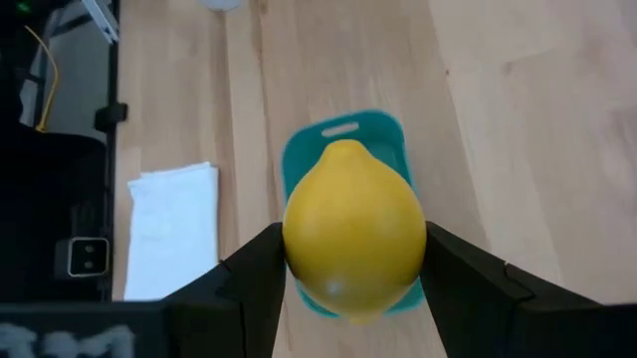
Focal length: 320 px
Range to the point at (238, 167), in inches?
14.2 inches

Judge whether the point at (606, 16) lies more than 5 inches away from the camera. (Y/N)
Y

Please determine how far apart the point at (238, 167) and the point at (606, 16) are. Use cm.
36.5 centimetres

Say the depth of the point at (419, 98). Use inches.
12.1 inches

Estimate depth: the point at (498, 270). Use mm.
69 millimetres

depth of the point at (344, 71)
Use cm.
33.9 centimetres

